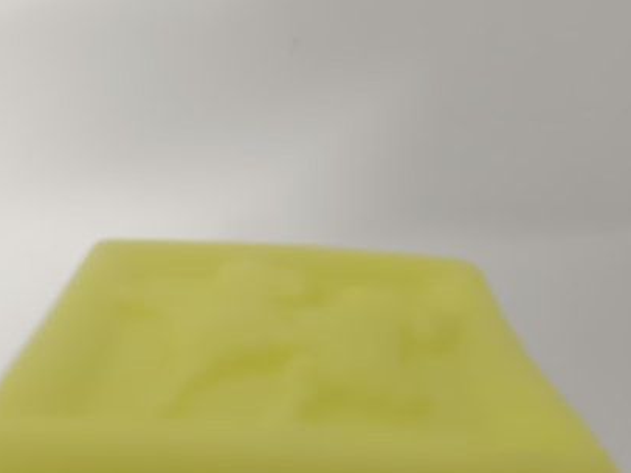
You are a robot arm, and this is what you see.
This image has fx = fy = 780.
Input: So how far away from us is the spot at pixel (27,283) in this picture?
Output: Looking through the camera, the spot at pixel (27,283) is about 19.7 cm away.
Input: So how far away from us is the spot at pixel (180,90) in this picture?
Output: Looking through the camera, the spot at pixel (180,90) is about 18.4 cm away.
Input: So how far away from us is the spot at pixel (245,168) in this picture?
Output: Looking through the camera, the spot at pixel (245,168) is about 19.0 cm away.
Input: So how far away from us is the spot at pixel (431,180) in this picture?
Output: Looking through the camera, the spot at pixel (431,180) is about 19.3 cm away.
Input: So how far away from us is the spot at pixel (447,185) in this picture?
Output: Looking through the camera, the spot at pixel (447,185) is about 19.3 cm away.
